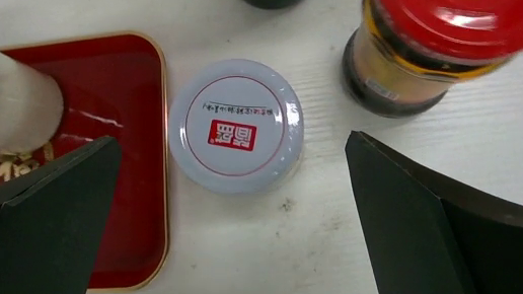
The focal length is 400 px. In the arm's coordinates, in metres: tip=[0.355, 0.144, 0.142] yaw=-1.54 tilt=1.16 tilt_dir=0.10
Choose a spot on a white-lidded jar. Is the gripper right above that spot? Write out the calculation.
White-lidded jar: pixel (235, 118)
Spot straight below the gripper: (243, 151)
Offset right in the picture ≈ -0.003 m
Offset up in the picture ≈ 0.015 m
Picture right, in the arm's axes = (cos(yaw), sin(yaw)) = (cos(-1.54), sin(-1.54)) = (0.031, -1.000)
Picture up, in the arm's axes = (-sin(yaw), cos(yaw)) = (1.000, 0.031)
Move = offset right × picture right + offset up × picture up = -0.003 × (0.031, -1.000) + 0.015 × (1.000, 0.031) = (0.015, 0.003) m
Target = tip + move = (0.355, 0.144) + (0.015, 0.003) = (0.370, 0.147) m
Length of the move = √(0.015² + 0.003²) = 0.015 m
Lined up (within 0.02 m)? 0.015 < 0.02, so yes
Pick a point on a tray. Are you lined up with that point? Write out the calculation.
Tray: pixel (111, 78)
Spot straight below the gripper: (243, 151)
Offset right in the picture ≈ -0.111 m
Offset up in the picture ≈ 0.067 m
Picture right, in the arm's axes = (cos(yaw), sin(yaw)) = (cos(-1.54), sin(-1.54)) = (0.031, -1.000)
Picture up, in the arm's axes = (-sin(yaw), cos(yaw)) = (1.000, 0.031)
Move = offset right × picture right + offset up × picture up = -0.111 × (0.031, -1.000) + 0.067 × (1.000, 0.031) = (0.064, 0.113) m
Target = tip + move = (0.355, 0.144) + (0.064, 0.113) = (0.419, 0.257) m
Length of the move = √(0.064² + 0.113²) = 0.130 m
Lined up (within 0.02 m)? 0.130 ≥ 0.02, so no
